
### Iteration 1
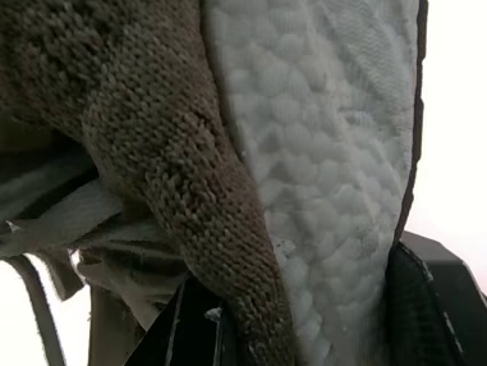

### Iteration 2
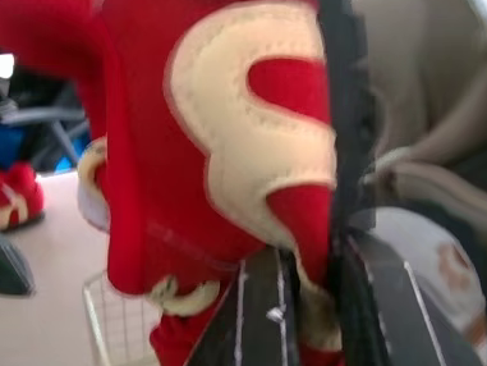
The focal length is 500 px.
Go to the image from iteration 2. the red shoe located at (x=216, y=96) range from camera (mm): 82
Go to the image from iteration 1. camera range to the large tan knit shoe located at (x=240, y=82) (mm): 70
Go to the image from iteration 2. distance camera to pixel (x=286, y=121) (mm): 82
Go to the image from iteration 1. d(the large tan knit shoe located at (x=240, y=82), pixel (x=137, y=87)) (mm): 15
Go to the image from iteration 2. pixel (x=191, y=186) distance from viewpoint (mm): 90
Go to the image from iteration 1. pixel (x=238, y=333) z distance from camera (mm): 73
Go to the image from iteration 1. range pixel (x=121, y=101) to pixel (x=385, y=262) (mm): 51
